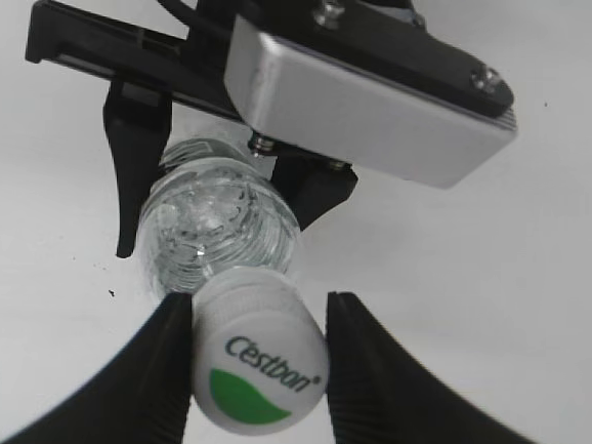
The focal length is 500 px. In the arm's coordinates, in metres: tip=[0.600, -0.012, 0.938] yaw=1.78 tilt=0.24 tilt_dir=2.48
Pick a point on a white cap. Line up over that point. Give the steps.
White cap: at (259, 363)
Spot straight below the gripper: (261, 332)
Error right in the picture ~ -0.004 m
Error up in the picture ~ 0.003 m
Picture right, in the arm's axes = (cos(yaw), sin(yaw)) = (cos(1.78), sin(1.78)) = (-0.208, 0.978)
Picture up, in the arm's axes = (-sin(yaw), cos(yaw)) = (-0.978, -0.208)
Move = error right * picture right + error up * picture up = -0.004 * (-0.208, 0.978) + 0.003 * (-0.978, -0.208) = (-0.002, -0.005) m
New position = tip + move = (0.600, -0.012) + (-0.002, -0.005) = (0.598, -0.017) m
Distance to move = sqrt((-0.002)**2 + (-0.005)**2) = 0.005 m
Already lined up (within 0.02 m)? 0.005 < 0.02, so yes
